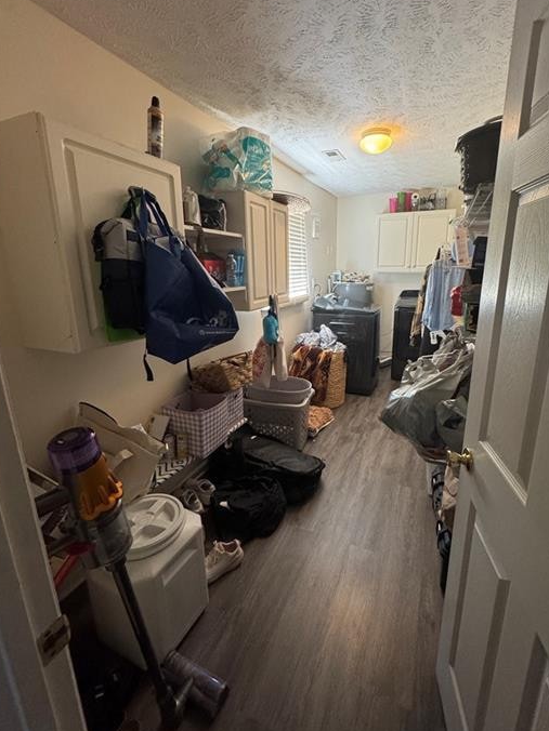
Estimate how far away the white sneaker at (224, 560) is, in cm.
165.6
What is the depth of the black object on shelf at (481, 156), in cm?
136.3
